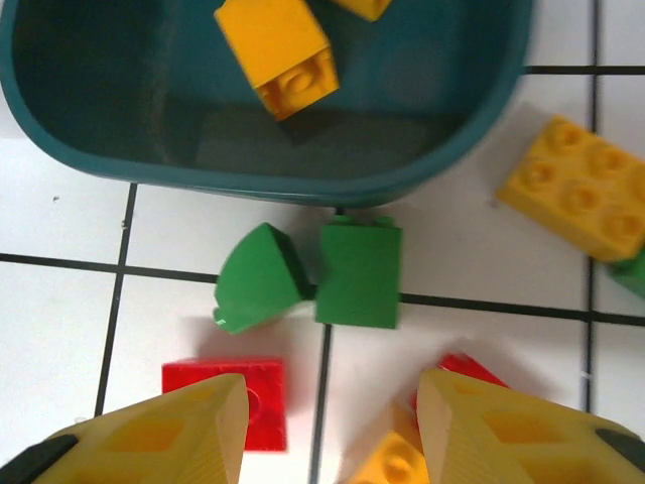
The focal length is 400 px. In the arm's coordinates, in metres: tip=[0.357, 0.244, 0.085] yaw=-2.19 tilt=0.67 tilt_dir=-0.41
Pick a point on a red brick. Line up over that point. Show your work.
Red brick: at (268, 401)
Where the gripper would land: (358, 363)
Offset right in the picture ≈ -0.031 m
Offset up in the picture ≈ -0.011 m
Picture right, in the arm's axes = (cos(yaw), sin(yaw)) = (cos(-2.19), sin(-2.19)) = (-0.580, -0.814)
Picture up, in the arm's axes = (-sin(yaw), cos(yaw)) = (0.814, -0.580)
Move = offset right × picture right + offset up × picture up = -0.031 × (-0.580, -0.814) + (-0.011) × (0.814, -0.580) = (0.009, 0.032) m
Target = tip + move = (0.357, 0.244) + (0.009, 0.032) = (0.366, 0.276) m
Length of the move = √(0.009² + 0.032²) = 0.033 m
Already lined up (within 0.02 m)? 0.033 ≥ 0.02, so no
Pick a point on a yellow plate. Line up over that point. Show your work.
Yellow plate: at (569, 191)
Where the gripper would land: (358, 363)
Offset right in the picture ≈ 0.078 m
Offset up in the picture ≈ 0.061 m
Picture right, in the arm's axes = (cos(yaw), sin(yaw)) = (cos(-2.19), sin(-2.19)) = (-0.580, -0.814)
Picture up, in the arm's axes = (-sin(yaw), cos(yaw)) = (0.814, -0.580)
Move = offset right × picture right + offset up × picture up = 0.078 × (-0.580, -0.814) + 0.061 × (0.814, -0.580) = (0.004, -0.099) m
Target = tip + move = (0.357, 0.244) + (0.004, -0.099) = (0.361, 0.145) m
Length of the move = √(0.004² + (-0.099)²) = 0.099 m
Already lined up (within 0.02 m)? 0.099 ≥ 0.02, so no
